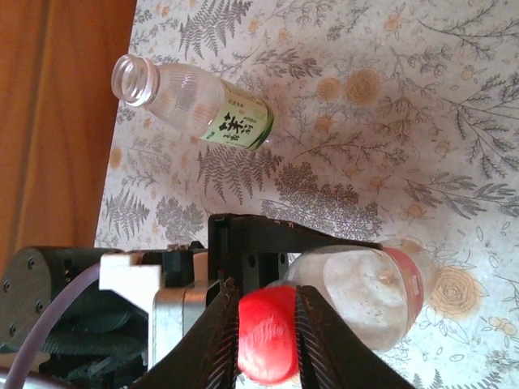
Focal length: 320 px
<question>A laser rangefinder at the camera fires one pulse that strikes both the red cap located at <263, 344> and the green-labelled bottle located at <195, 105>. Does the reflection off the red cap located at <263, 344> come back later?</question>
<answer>no</answer>
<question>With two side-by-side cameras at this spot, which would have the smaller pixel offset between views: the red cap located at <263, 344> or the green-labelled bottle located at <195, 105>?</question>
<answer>the green-labelled bottle</answer>
